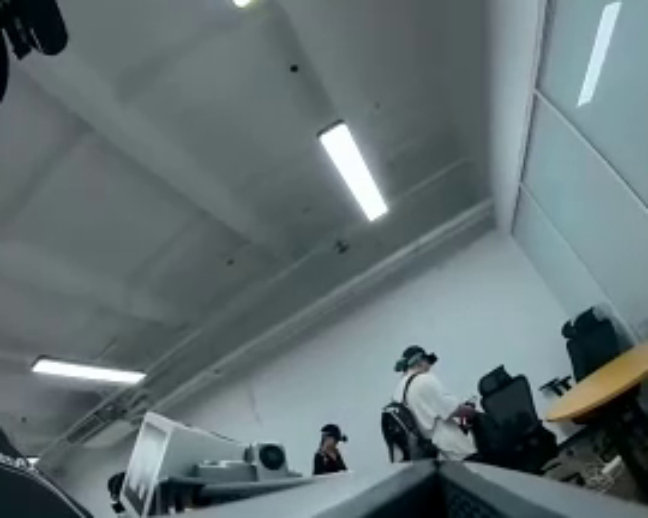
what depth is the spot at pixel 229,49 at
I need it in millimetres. Roughly 2666mm
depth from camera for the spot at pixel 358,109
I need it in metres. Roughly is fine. Roughly 3.35m
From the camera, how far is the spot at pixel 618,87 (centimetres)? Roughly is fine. Roughly 126cm
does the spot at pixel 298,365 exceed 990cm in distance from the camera No
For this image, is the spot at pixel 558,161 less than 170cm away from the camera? No
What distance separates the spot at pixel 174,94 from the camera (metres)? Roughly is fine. Roughly 2.81m
